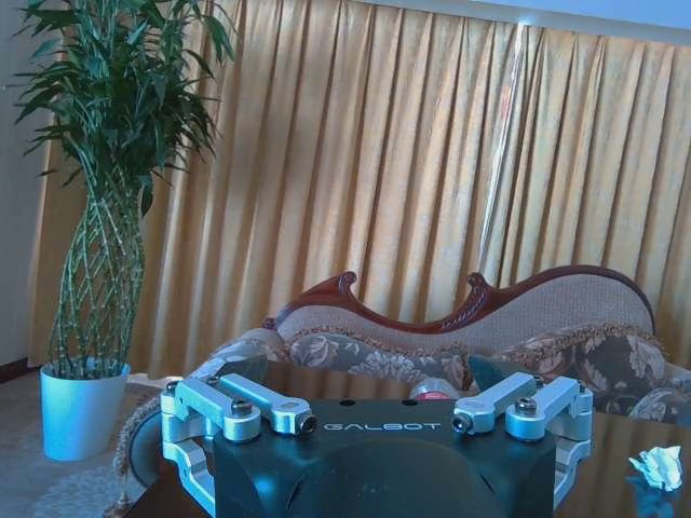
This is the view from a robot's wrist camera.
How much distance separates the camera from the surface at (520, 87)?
Looks like 235 cm.
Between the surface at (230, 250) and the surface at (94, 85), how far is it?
Roughly 108 cm.
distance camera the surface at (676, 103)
The camera is 235 cm from the surface at (676, 103).
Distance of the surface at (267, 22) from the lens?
I'd estimate 236 cm.
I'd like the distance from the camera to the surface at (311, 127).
The camera is 239 cm from the surface at (311, 127).
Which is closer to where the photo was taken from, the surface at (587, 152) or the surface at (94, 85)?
The surface at (94, 85) is the nearer one.
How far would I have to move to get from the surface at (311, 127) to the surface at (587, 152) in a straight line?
156 cm
